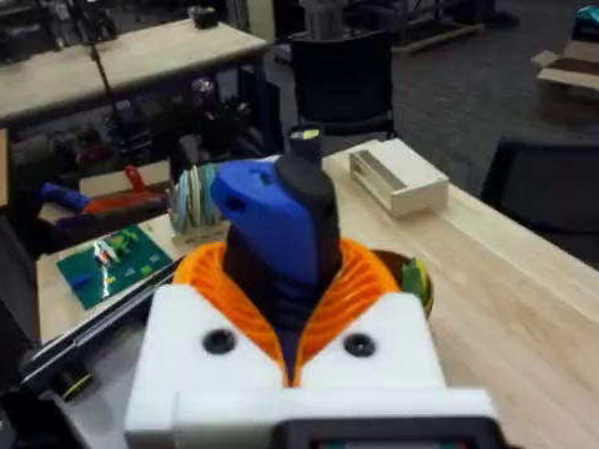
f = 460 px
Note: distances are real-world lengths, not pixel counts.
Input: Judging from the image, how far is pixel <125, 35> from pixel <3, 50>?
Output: 27.5 inches
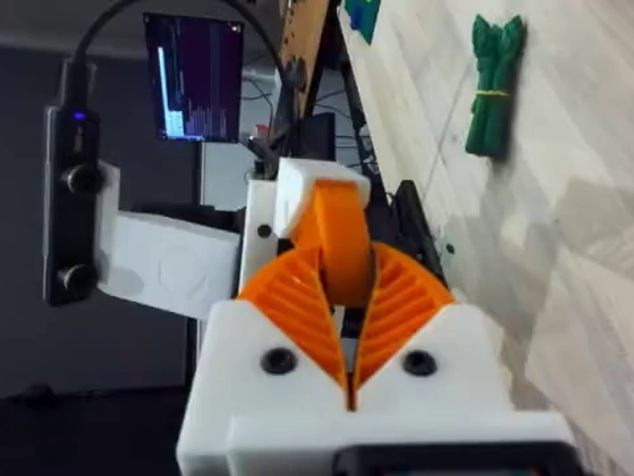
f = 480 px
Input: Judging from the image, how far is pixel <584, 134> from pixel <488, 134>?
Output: 3.2 inches
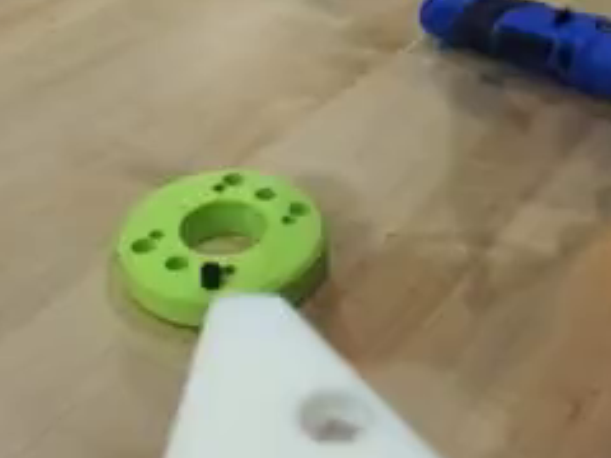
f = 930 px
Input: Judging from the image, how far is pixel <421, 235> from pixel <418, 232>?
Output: 0.1 inches
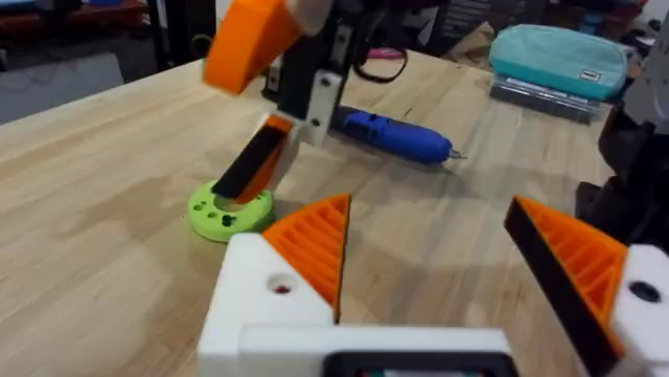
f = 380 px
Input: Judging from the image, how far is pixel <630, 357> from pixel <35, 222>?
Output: 18.2 inches
